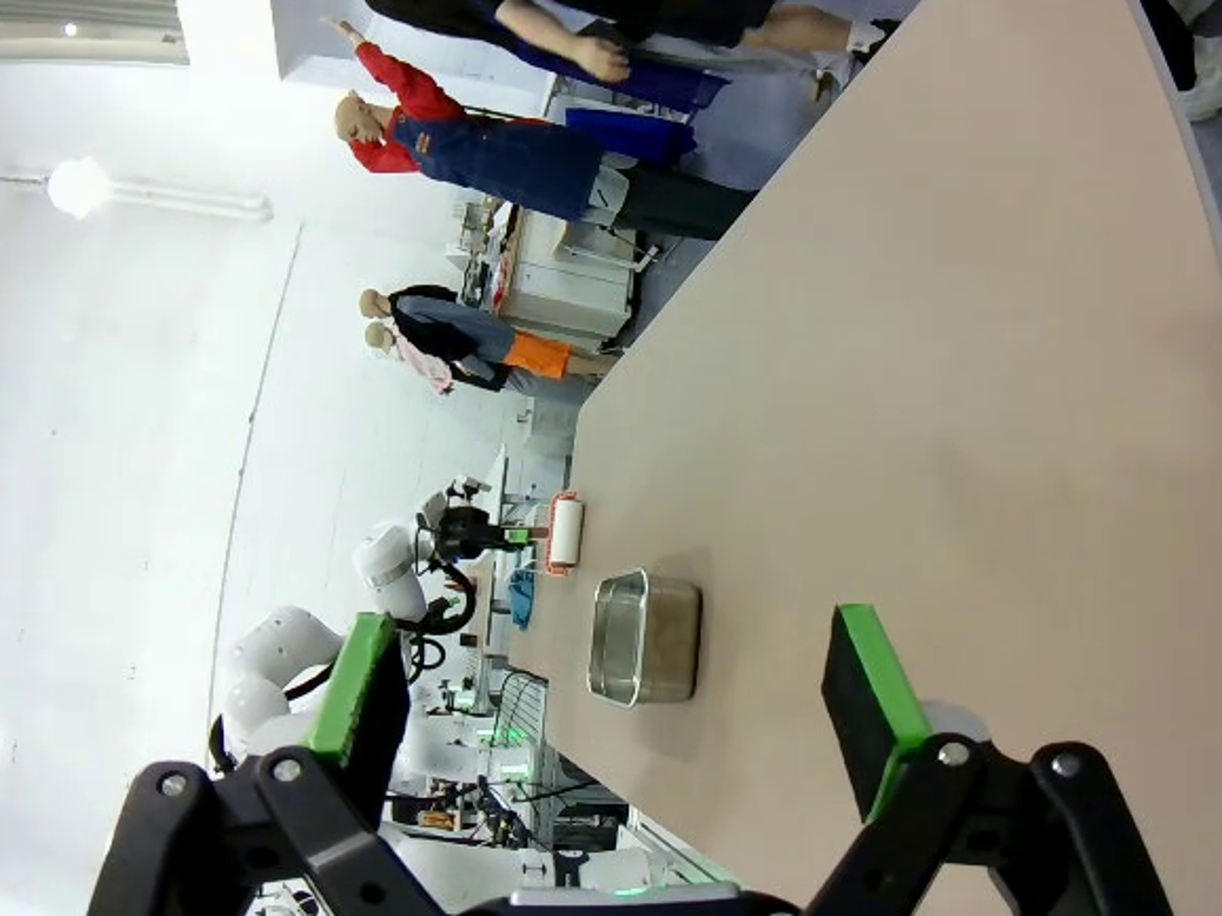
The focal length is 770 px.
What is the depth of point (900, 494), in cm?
42.5
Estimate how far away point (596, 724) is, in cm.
93.2
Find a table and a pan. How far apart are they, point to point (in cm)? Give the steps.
Table: at (946, 326), depth ≈ 40.5 cm
Pan: at (646, 640), depth ≈ 63.7 cm
Gap across the image ≈ 29.1 cm
Depth gap = 63.7 - 40.5 = 23.2 cm
Total distance = sqrt(gap across the image^2 + depth gap^2) = sqrt(29.1^2 + 23.2^2) = 37.2 cm
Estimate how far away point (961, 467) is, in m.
0.375
